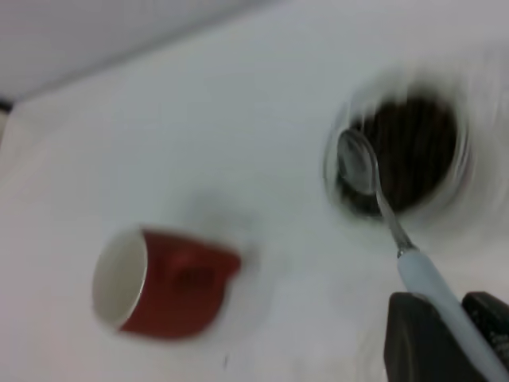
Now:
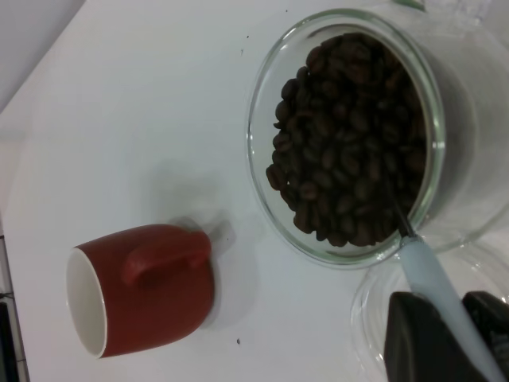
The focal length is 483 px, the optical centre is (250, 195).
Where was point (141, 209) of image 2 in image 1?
[166, 224]
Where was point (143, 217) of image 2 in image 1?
[166, 231]
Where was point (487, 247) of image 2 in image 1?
hidden
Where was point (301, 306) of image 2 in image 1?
[304, 338]
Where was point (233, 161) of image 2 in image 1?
[280, 207]
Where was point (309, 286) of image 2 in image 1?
[318, 323]
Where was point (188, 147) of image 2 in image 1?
[239, 185]
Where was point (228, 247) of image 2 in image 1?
[248, 276]
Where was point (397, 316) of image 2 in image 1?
on the gripper
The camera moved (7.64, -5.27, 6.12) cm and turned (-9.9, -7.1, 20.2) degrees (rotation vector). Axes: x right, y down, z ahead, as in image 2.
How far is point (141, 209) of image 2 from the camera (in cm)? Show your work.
Match in image 1: (166, 224)
Lens distortion: small
Without the rotation = (166, 224) rotated by (9.9, 7.1, -20.2) degrees = (226, 159)
Disparity in x = 226 - 141 = 85 px
Pixels from centre = 226 - 250 = -24 px
Depth = (focal length × move right - pixels from centre × move ahead) / disparity = (483 × 7.64 - (-24) × 6.12) / 85 = (3690.12 - (-146.88)) / 85 = 3837 / 85 = 45.1 cm
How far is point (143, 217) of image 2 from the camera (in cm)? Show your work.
Match in image 1: (166, 231)
Lens distortion: small
Without the rotation = (166, 231) rotated by (9.9, 7.1, -20.2) degrees = (228, 165)
Disparity in x = 228 - 143 = 85 px
Pixels from centre = 228 - 250 = -22 px
Depth = (focal length × move right - pixels from centre × move ahead) / disparity = (483 × 7.64 - (-22) × 6.12) / 85 = (3690.12 - (-134.64)) / 85 = 3824.76 / 85 = 45.0 cm
